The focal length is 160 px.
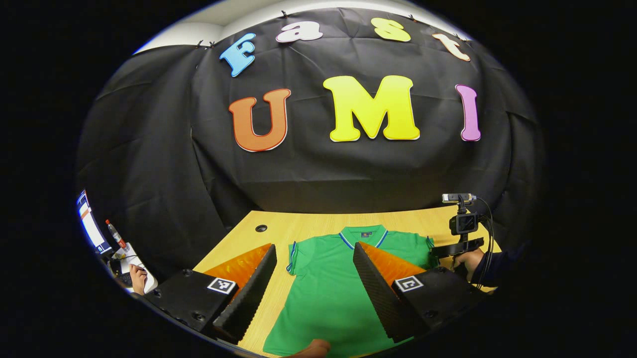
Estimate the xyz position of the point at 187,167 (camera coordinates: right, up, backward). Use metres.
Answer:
(-0.628, 0.081, -0.579)

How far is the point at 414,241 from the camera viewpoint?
1.348 ft

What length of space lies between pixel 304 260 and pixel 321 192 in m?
0.30

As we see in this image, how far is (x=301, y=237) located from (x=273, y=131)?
0.47 metres

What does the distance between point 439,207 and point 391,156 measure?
0.36 metres

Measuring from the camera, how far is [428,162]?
0.50 meters

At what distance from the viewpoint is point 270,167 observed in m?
0.64

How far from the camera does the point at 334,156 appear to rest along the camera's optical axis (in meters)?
0.57

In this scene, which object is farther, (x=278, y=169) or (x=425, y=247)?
(x=278, y=169)

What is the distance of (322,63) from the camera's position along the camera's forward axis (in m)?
0.46

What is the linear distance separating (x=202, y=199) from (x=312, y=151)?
2.038 feet

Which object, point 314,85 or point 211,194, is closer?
point 314,85

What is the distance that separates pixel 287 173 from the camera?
62.9 cm

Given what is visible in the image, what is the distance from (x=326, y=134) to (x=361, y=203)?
13.06 inches

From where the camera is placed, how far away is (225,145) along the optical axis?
63.4 cm

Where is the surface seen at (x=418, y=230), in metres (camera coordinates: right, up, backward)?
(0.361, -0.194, -0.461)

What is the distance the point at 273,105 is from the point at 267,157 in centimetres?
25.3

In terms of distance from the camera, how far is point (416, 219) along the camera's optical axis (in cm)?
51.9

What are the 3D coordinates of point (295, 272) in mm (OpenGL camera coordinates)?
(-59, -283, -375)

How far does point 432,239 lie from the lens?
0.40 m

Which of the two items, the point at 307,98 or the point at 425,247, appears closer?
the point at 425,247
